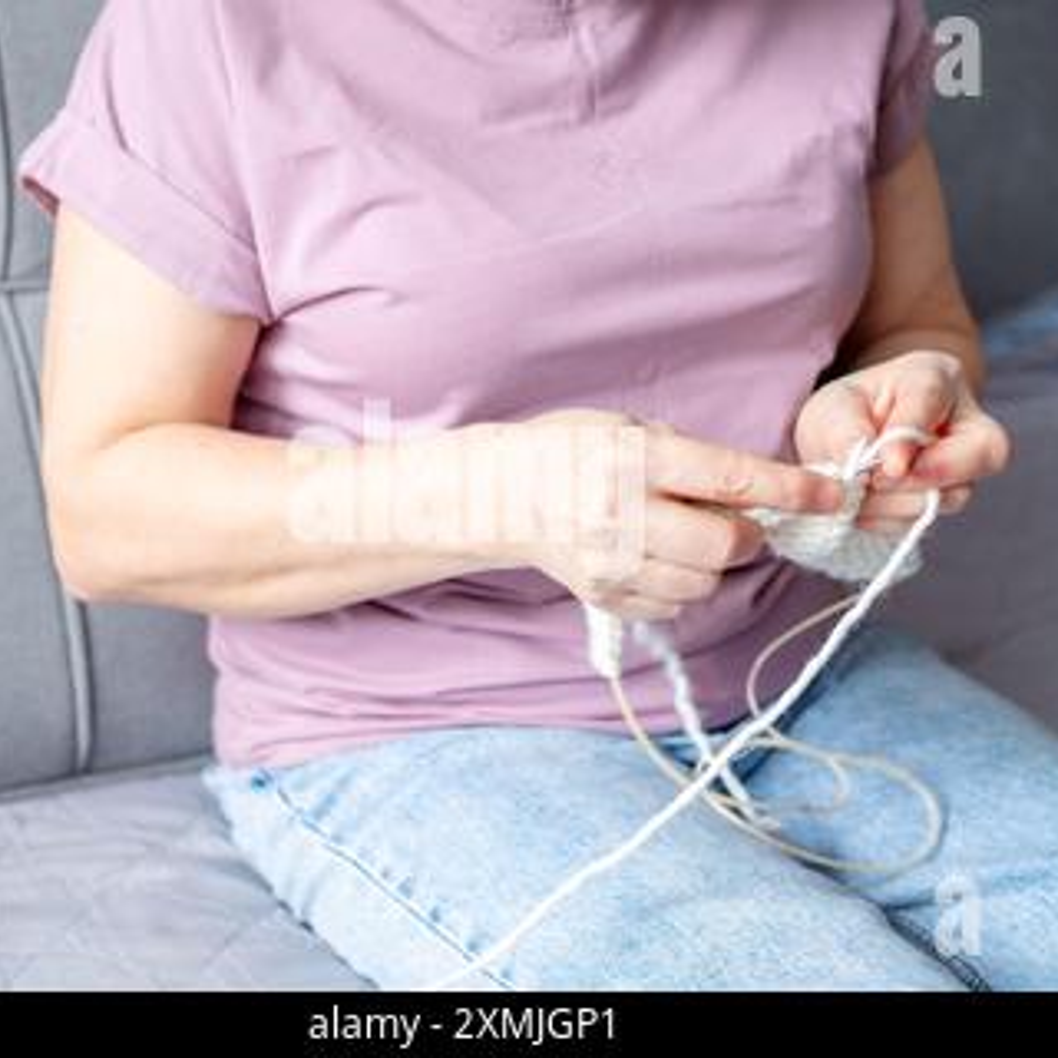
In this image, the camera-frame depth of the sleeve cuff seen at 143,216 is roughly 1.71 m.
